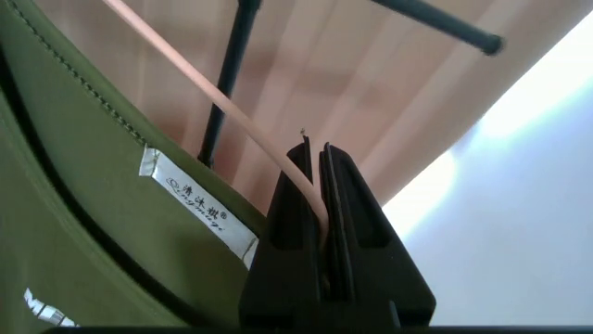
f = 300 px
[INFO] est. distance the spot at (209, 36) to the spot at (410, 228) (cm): 77.1
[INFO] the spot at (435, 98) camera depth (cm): 75.7
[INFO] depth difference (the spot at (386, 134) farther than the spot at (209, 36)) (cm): 27.9
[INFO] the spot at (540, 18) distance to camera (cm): 58.8
